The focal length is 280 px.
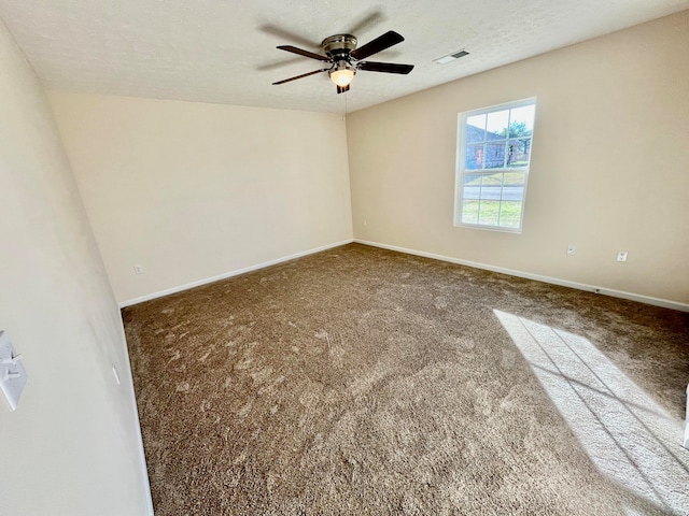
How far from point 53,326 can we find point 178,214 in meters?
3.27

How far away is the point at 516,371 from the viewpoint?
2033mm

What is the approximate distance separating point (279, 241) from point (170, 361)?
2700mm

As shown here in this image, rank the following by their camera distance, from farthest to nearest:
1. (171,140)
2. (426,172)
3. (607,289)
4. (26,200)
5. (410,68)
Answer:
(426,172) → (171,140) → (607,289) → (410,68) → (26,200)

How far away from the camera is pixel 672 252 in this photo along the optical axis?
254cm

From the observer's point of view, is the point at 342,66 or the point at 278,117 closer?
the point at 342,66

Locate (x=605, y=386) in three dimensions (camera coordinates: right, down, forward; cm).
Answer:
(172, 85, 186)

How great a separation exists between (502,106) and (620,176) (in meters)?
1.41

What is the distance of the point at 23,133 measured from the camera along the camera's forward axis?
1.43 meters

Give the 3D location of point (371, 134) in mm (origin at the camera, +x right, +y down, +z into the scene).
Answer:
(467, -2097, 4809)

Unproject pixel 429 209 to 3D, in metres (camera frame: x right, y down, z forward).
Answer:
(1.30, -0.75, 4.36)

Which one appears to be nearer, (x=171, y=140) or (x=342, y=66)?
(x=342, y=66)

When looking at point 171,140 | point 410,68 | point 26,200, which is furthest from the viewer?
point 171,140

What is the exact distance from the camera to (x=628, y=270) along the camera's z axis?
281 cm

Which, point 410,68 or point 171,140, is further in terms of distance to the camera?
point 171,140

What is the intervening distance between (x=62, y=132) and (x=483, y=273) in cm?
509

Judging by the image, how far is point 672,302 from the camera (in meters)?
2.63

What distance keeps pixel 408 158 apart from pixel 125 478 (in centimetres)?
448

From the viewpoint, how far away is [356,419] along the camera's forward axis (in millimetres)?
1725

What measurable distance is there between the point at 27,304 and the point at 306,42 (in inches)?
96.3

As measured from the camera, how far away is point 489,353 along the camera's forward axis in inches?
88.0

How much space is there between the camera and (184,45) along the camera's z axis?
2.14 metres

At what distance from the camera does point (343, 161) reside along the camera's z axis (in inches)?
211
